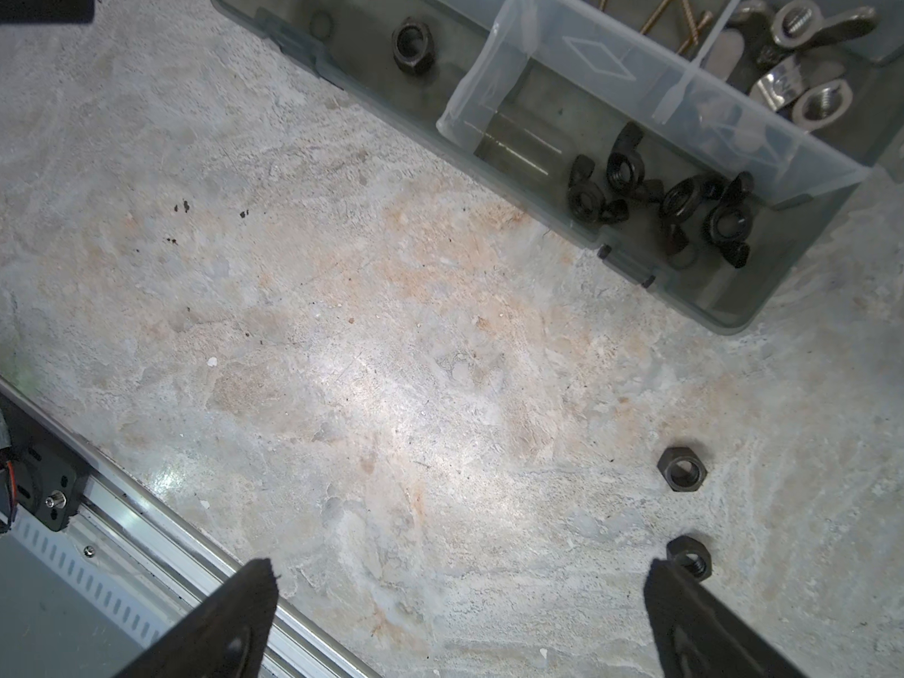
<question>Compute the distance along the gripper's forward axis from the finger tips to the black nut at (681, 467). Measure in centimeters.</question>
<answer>10.8 centimeters</answer>
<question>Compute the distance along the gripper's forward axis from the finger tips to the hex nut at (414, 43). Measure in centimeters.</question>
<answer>20.6 centimeters</answer>
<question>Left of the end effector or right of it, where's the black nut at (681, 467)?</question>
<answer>Right</answer>
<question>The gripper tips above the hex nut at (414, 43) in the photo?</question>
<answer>No</answer>
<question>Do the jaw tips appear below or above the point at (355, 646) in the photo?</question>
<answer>Above</answer>
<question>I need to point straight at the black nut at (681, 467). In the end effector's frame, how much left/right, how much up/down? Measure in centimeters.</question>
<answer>13.1 centimeters right, 6.0 centimeters down</answer>
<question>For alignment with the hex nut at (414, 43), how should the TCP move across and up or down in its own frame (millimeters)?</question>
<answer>21 millimeters left, 143 millimeters up</answer>
